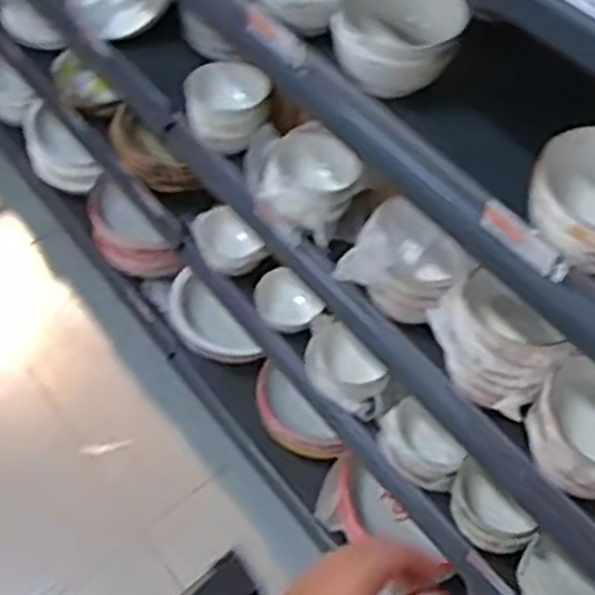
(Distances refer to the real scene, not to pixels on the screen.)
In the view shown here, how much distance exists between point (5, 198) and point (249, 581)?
1840mm

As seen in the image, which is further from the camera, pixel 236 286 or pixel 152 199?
pixel 152 199

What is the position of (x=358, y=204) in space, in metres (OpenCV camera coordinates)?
(0.083, -0.126, 1.079)

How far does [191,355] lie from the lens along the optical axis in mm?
1731

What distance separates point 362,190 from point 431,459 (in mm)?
395

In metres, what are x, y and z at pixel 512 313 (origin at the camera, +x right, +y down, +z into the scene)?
(0.253, 0.017, 0.957)

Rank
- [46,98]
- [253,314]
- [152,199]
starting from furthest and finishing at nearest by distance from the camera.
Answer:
[46,98] → [152,199] → [253,314]

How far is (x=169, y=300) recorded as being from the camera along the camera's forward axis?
1.732 m

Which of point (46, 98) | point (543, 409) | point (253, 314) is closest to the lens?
point (543, 409)

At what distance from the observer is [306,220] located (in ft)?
3.421

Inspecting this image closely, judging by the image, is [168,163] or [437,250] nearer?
[437,250]

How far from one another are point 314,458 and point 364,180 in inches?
29.67

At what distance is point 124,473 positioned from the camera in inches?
68.50

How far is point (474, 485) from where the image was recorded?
1.144 meters

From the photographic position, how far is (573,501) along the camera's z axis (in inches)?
34.91

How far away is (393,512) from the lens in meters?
1.497

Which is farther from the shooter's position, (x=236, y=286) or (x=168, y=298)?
(x=168, y=298)

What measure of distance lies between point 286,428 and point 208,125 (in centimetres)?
67.9

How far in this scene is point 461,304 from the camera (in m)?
0.891

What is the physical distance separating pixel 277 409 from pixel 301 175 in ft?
2.131

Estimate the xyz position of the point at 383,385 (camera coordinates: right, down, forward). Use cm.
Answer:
(12.9, 13.2, 123.1)

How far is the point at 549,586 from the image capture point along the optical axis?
1084 mm

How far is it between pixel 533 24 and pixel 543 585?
755mm
